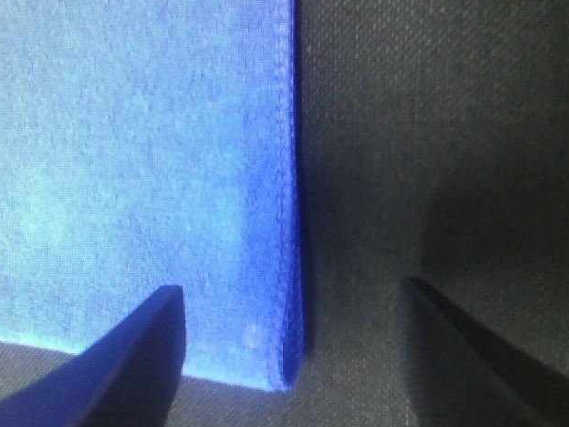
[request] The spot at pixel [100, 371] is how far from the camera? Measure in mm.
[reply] Its depth is about 79 millimetres.
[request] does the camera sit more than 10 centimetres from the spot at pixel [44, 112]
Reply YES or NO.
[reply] YES.
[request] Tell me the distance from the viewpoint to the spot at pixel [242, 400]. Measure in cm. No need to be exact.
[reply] Close to 17 centimetres.
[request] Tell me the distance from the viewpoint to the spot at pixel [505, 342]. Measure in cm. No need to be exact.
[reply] 9 centimetres, roughly.
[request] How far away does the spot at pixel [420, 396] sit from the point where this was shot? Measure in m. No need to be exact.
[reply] Around 0.11 metres.
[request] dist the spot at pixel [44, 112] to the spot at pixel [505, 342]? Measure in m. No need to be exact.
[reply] I'd say 0.16 metres.
